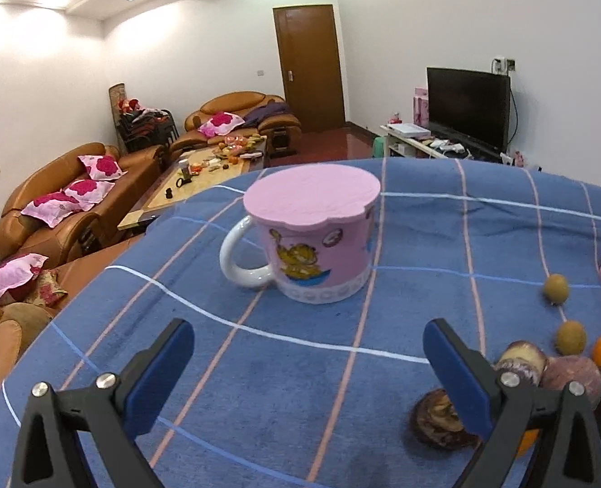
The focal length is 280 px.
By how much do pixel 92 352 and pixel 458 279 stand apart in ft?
0.98

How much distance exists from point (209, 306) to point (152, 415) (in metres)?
0.15

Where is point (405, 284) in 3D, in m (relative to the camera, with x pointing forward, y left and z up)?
(0.215, -0.086, -0.033)

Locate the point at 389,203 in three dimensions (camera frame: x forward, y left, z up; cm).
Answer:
(28.0, -9.3, 4.3)

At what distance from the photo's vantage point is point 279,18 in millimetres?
2994

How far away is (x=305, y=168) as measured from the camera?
0.23m

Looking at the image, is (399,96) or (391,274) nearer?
(391,274)

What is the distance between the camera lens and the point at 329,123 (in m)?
4.01

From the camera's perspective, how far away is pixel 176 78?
3.19 meters

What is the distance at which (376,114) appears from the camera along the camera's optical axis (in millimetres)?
3015

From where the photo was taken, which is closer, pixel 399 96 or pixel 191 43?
pixel 399 96

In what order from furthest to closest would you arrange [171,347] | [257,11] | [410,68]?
[257,11]
[410,68]
[171,347]

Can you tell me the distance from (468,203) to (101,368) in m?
0.36

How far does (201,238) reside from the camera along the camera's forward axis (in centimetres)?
26.5

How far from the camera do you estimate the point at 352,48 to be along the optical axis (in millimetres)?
3043

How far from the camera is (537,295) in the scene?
172 mm

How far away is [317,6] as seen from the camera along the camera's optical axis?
2.94 m

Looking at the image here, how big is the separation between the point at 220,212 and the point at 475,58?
1927 mm

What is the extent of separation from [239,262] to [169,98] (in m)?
4.18

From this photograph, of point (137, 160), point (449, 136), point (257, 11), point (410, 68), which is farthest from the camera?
point (257, 11)

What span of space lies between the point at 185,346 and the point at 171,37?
176.30 inches

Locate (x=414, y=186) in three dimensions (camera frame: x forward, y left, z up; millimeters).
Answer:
(273, -121, 61)
